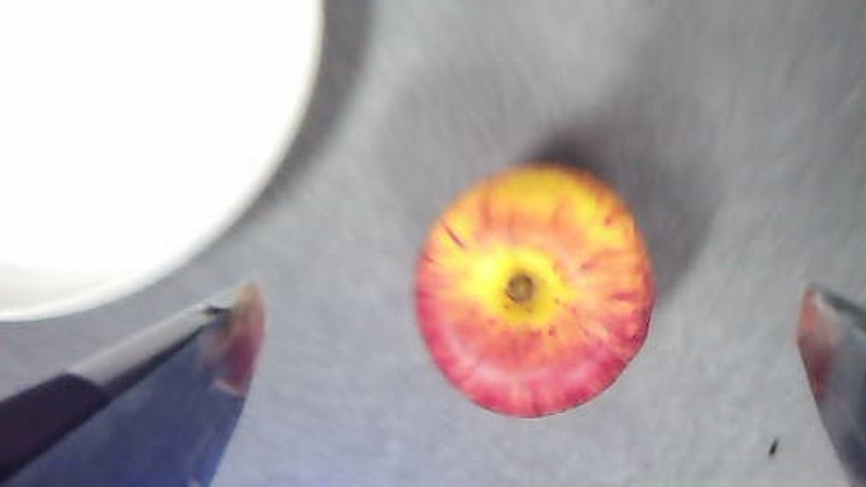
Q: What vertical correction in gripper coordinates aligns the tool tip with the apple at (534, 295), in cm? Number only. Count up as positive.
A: -3.9
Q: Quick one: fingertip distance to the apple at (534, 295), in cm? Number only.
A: 7.8
